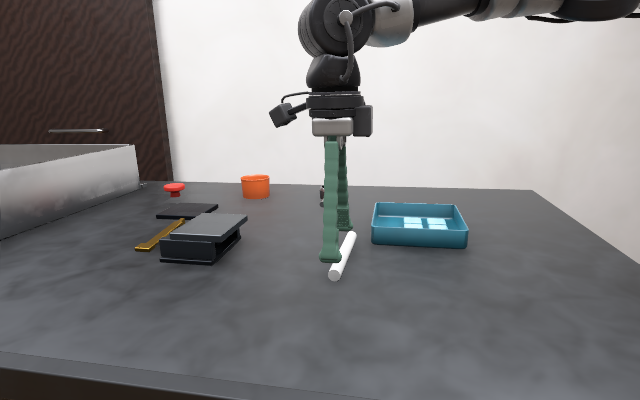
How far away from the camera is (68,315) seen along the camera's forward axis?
0.462 m

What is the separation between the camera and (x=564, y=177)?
4.635 ft

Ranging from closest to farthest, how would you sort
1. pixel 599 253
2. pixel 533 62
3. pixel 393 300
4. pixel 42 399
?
pixel 42 399 → pixel 393 300 → pixel 599 253 → pixel 533 62

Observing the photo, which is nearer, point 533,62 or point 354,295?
point 354,295

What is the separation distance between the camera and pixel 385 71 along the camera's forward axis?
4.710ft

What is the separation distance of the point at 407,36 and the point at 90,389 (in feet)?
1.556

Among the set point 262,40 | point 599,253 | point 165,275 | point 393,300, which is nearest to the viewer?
point 393,300

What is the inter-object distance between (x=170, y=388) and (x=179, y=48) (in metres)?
1.541

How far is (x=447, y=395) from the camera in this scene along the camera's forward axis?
328mm

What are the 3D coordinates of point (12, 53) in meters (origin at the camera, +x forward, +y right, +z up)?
(1.652, -1.328, 0.633)

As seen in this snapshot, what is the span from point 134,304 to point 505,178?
4.482ft

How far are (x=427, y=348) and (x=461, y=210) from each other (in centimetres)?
52.0

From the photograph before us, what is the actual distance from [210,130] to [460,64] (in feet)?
3.357

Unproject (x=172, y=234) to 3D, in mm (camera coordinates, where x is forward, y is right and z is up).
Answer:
(595, -229, -54)

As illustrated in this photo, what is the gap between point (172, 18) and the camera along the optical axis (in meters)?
1.536

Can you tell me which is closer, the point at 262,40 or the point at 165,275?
the point at 165,275

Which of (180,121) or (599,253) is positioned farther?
(180,121)

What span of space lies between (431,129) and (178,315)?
1233 mm

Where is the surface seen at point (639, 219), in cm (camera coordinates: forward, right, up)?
(140.1, 117.0, -7.1)

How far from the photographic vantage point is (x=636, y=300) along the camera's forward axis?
0.470 m

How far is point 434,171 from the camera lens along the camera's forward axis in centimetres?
149.6

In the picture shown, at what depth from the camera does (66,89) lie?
5.404 ft

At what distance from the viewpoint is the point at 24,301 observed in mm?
497
